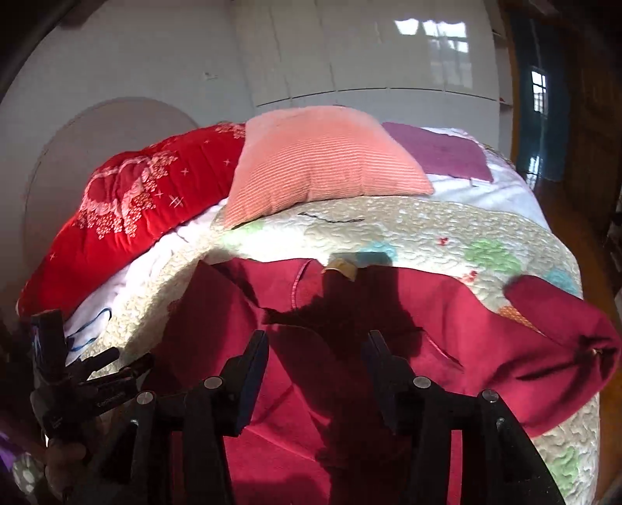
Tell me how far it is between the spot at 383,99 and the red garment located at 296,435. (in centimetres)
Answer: 200.9
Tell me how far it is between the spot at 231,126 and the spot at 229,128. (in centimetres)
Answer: 1.8
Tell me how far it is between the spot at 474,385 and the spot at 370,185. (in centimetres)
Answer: 38.0
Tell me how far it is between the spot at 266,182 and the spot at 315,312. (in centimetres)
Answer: 26.9
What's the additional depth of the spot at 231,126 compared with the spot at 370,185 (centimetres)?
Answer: 21.5
